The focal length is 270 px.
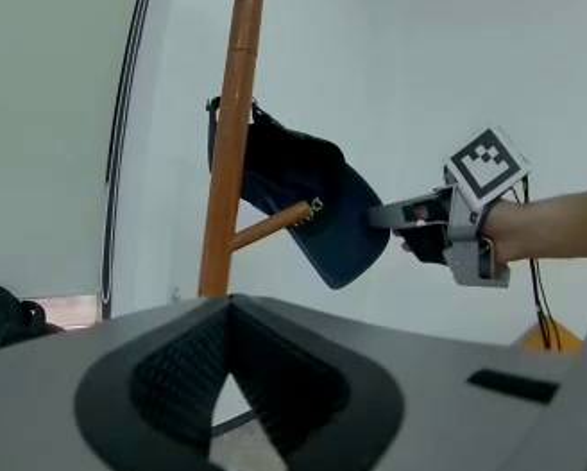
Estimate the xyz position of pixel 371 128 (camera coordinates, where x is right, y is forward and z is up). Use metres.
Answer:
(0.346, 1.102, 0.439)

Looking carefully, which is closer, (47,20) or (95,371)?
(95,371)

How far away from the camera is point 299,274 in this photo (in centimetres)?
103.0

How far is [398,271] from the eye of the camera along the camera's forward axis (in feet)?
3.716

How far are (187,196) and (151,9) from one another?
53.7 cm

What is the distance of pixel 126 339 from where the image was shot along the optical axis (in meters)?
0.071

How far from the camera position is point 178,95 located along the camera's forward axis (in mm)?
546

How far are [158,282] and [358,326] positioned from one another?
0.664 metres

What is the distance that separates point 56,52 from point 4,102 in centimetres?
19.7

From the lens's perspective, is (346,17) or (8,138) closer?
(8,138)

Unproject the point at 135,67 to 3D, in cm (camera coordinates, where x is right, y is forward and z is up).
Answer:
(-42.2, 55.3, 45.3)

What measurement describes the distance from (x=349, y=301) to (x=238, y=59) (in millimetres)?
1162

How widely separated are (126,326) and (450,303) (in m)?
1.193

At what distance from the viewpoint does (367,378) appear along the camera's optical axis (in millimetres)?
69

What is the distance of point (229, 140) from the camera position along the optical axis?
0.226 meters

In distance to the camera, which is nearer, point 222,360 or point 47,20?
point 222,360

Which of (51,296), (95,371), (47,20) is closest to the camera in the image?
(95,371)

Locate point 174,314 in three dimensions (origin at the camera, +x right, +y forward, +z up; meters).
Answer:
(-0.041, 0.092, -0.030)

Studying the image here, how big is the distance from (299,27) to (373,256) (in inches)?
30.60

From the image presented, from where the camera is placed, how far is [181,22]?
0.492 m

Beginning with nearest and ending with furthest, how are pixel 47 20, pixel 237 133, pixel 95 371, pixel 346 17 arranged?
pixel 95 371 → pixel 237 133 → pixel 47 20 → pixel 346 17

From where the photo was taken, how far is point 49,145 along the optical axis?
0.491 metres

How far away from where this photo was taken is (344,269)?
35.6cm
